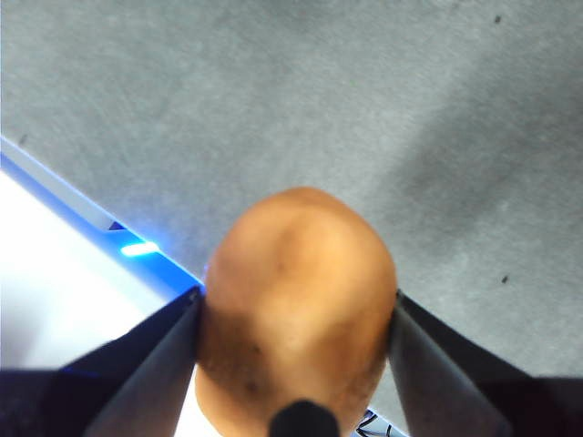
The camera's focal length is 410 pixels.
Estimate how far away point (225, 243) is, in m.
0.115
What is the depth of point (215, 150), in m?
0.286
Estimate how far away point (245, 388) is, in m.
0.100
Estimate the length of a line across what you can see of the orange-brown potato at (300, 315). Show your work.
Physical size ≈ 5.0 cm
Endpoints: (204, 304), (387, 326)
Size in the image = √((387 − 204)² + (326 − 304)²) = 184 px
